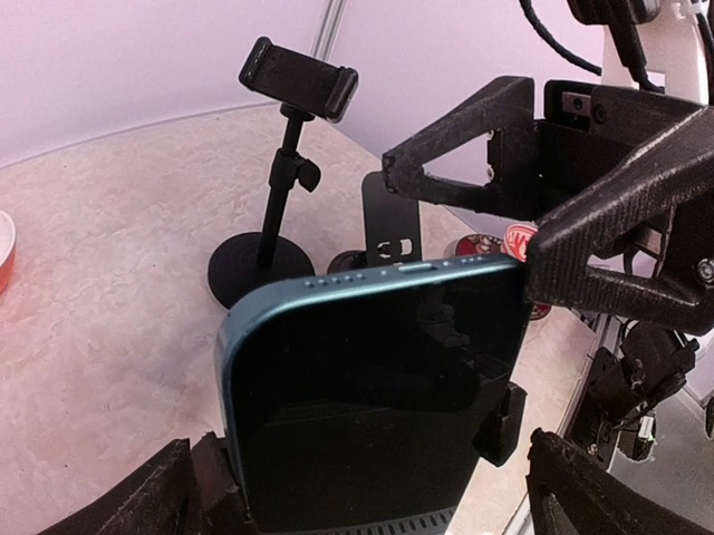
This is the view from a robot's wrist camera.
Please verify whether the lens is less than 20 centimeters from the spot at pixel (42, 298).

No

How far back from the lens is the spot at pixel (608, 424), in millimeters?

I'd say 378 millimeters.

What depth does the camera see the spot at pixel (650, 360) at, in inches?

13.3 inches.

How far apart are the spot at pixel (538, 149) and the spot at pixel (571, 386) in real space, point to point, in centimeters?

They're about 38.6 centimeters apart.

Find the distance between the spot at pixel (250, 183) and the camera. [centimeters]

Somewhere near 51.4 centimeters.

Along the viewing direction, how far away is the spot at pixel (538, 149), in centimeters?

Its depth is about 15.8 centimeters.

